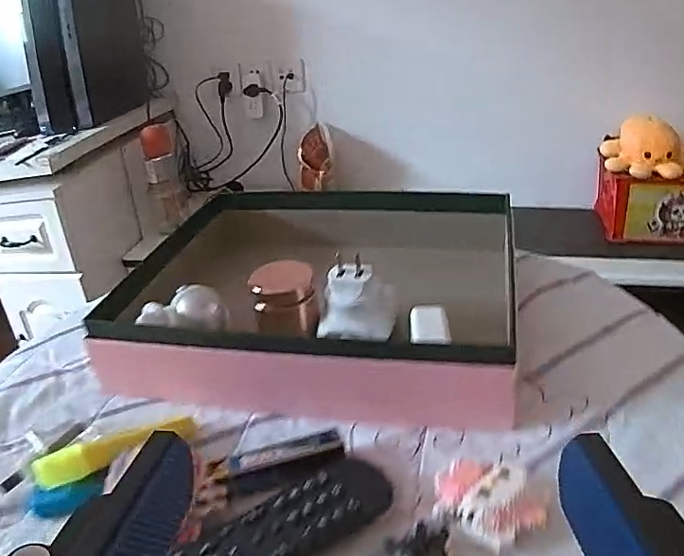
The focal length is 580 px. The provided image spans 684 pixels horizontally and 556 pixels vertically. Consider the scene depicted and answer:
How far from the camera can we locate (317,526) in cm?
25.7

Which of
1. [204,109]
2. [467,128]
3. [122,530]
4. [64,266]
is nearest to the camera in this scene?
[122,530]

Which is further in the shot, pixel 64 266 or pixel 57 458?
pixel 64 266

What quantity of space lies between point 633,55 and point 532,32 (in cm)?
24.9

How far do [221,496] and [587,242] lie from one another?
1.110 m

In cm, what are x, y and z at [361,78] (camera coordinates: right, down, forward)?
(4.4, -47.9, 134.6)

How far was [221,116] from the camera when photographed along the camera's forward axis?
4.778 feet

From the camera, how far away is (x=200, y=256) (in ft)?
1.682

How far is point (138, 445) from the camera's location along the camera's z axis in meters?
0.307

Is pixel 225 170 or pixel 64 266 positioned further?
pixel 225 170

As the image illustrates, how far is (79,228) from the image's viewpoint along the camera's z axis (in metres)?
1.128

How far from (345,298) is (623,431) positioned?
0.190 m

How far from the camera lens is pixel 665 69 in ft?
3.815

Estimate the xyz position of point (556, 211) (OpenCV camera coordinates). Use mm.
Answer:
(524, -164, 1357)

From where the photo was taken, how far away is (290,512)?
265mm

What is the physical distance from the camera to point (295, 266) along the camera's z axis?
40.1 cm

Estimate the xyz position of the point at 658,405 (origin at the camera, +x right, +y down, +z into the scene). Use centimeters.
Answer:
(19.1, 7.7, 31.0)

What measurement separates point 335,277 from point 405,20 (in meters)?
1.075

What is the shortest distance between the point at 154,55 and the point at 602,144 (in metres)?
1.166

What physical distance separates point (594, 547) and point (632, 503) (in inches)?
0.47

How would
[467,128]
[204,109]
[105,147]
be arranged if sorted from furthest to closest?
[204,109] > [467,128] > [105,147]

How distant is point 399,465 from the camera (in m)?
0.303

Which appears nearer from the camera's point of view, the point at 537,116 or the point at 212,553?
the point at 212,553
